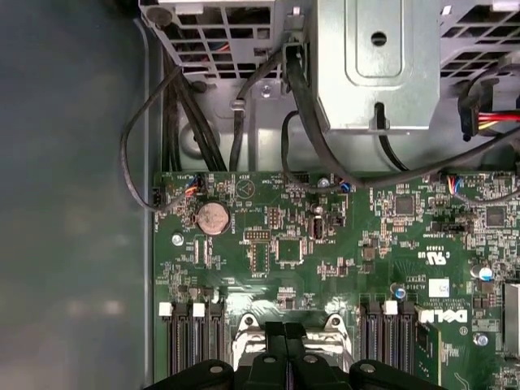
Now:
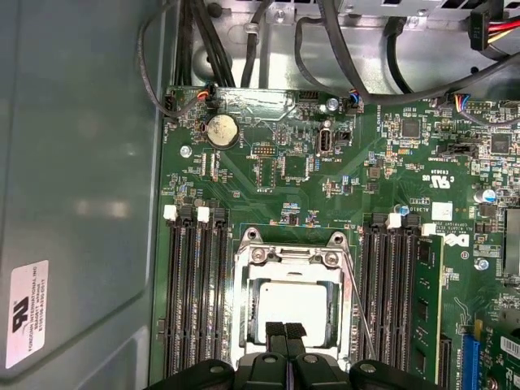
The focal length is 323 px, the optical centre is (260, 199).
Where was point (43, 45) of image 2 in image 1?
[19, 234]
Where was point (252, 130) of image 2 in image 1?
[243, 215]
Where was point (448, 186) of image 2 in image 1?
[444, 262]
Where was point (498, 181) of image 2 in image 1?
[494, 255]
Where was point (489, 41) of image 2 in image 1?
[479, 128]
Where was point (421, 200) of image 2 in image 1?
[417, 277]
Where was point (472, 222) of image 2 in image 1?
[470, 297]
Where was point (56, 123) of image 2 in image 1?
[39, 298]
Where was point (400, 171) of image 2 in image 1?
[395, 249]
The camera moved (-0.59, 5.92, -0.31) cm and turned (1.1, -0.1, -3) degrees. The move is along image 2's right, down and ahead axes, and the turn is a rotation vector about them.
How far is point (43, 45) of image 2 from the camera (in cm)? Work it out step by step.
In image 1: (19, 234)
Lens distortion: small
With the camera's turn undone = (19, 234) rotated by (-1.1, 0.1, 3) degrees = (18, 228)
Shift in y = 228 - 45 = 183 px
Pixels from centre = 228 - 199 = 29 px
Depth = (focal length * move down - pixels from centre * move ahead) / shift = (323 * 5.92 - 29 * (-0.31)) / 183 = (1912.16 - (-8.99)) / 183 = 1921.15 / 183 = 10.5 cm
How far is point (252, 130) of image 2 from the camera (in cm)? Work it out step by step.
In image 1: (243, 215)
Lens distortion: small
With the camera's turn undone = (243, 215) rotated by (-1.1, 0.1, 3) degrees = (243, 220)
Shift in y = 220 - 130 = 90 px
Pixels from centre = 220 - 199 = 21 px
Depth = (focal length * move down - pixels from centre * move ahead) / shift = (323 * 5.92 - 21 * (-0.31)) / 90 = (1912.16 - (-6.51)) / 90 = 1918.67 / 90 = 21.3 cm
